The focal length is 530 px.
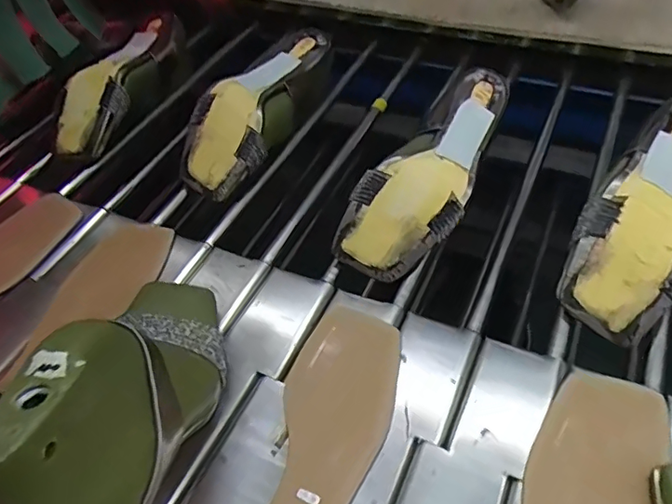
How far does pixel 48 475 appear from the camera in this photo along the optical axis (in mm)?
226

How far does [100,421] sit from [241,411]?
140 millimetres

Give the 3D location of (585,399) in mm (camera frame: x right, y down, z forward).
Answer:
(173, 102, 368)

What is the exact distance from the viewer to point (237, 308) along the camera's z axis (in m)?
0.452

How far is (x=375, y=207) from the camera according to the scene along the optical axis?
17.61 inches

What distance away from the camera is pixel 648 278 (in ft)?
1.288

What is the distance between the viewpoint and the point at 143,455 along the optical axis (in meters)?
0.282

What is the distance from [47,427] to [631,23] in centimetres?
68.4

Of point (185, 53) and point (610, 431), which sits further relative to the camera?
point (185, 53)

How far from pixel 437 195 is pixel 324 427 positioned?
20.7 cm

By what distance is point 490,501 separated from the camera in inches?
13.20

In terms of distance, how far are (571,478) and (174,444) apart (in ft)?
0.813

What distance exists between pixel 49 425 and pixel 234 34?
655 millimetres

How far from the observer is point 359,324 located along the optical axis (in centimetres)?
42.1

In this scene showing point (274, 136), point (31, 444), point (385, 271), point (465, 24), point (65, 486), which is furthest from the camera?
point (465, 24)

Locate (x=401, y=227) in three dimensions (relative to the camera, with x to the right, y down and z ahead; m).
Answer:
(0.055, -0.021, 0.445)

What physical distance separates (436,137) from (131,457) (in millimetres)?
356

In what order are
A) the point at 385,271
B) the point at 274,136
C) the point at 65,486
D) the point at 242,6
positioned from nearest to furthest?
1. the point at 65,486
2. the point at 385,271
3. the point at 274,136
4. the point at 242,6

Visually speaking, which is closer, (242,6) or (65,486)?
(65,486)

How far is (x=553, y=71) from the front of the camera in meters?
0.642

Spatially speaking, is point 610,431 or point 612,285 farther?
point 612,285

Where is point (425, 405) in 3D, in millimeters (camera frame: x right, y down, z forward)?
(64, 110, 379)

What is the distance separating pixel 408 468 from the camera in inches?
13.90
